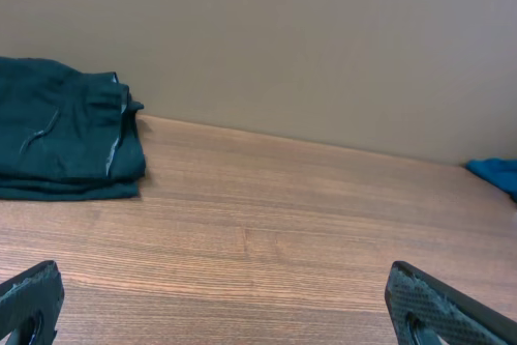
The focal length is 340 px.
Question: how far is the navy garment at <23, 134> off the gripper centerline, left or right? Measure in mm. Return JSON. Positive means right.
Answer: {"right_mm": -255}

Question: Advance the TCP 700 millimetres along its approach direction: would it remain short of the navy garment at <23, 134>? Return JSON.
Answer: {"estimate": false}

